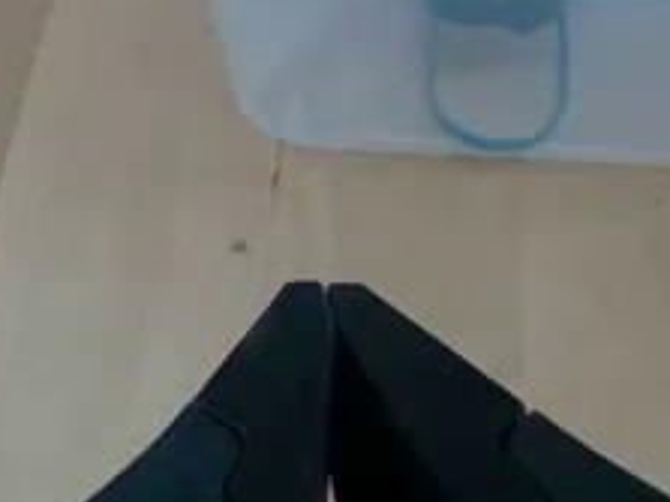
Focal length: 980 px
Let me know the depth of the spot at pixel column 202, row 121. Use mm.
roughly 266 millimeters
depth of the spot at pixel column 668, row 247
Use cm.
roughly 26.4 centimeters
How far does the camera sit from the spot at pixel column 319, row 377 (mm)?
roughly 83 millimeters
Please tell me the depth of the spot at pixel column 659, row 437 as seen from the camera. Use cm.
roughly 24.3 centimeters
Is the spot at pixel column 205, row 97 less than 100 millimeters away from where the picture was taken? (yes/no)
no
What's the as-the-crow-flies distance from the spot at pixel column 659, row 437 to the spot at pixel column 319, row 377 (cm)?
roughly 18.0 centimeters
